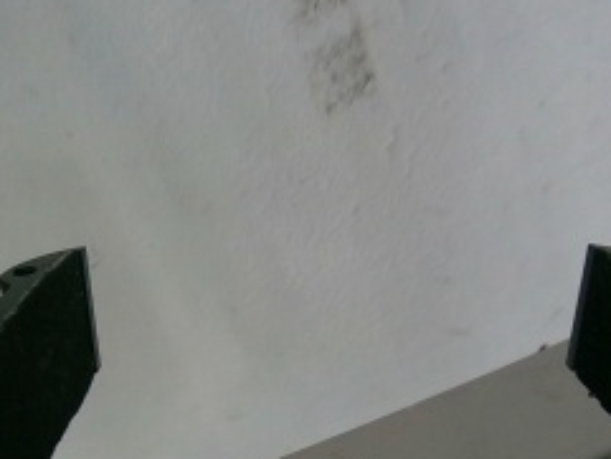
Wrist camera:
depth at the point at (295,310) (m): 0.208
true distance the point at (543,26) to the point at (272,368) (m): 0.160
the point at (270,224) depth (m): 0.200
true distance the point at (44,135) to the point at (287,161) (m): 0.083
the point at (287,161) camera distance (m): 0.197
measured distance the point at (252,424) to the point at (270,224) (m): 0.081
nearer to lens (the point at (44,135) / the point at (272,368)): point at (44,135)
